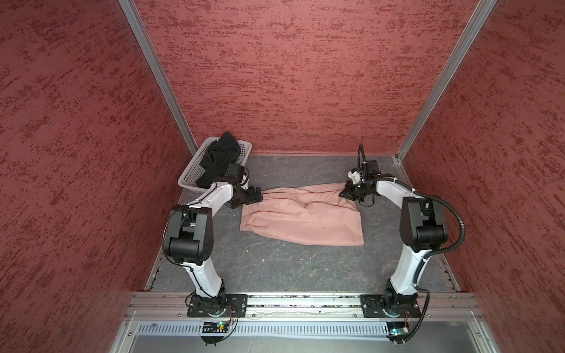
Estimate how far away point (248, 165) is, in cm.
118.2
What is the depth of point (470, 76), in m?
0.800
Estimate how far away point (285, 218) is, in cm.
93.7
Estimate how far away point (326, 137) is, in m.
1.175
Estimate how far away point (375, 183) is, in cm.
74.6
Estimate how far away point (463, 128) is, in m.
0.825
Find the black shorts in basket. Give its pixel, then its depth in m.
(224, 150), 1.124 m
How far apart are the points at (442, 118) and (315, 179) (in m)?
0.634
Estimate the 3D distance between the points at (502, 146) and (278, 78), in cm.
82.7
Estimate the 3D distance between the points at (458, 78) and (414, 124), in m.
0.268
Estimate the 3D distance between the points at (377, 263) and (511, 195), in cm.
48.6
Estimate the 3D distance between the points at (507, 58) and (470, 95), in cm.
14.9
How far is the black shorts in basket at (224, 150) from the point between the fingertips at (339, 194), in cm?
62.9
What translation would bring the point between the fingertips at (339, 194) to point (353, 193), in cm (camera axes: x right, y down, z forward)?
3.4, -1.4, -10.0
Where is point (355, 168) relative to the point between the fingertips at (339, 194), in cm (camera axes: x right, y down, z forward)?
6.1, -12.4, -3.4
